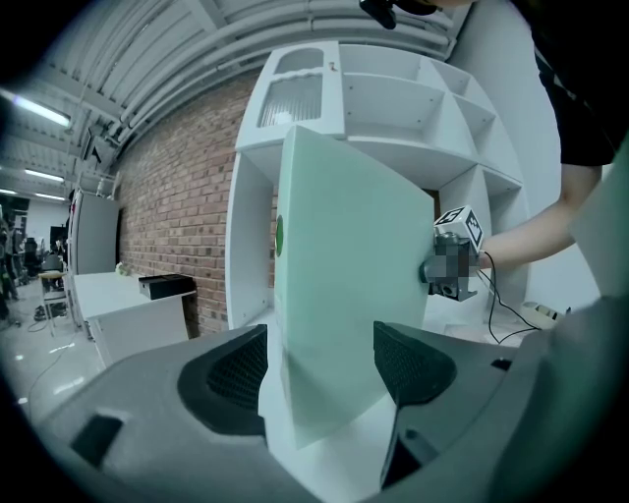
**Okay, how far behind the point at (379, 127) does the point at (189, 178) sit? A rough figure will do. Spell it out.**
Twenty centimetres

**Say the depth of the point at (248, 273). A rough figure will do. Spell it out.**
Forty-three centimetres

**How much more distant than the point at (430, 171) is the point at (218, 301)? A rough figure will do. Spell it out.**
Thirty centimetres

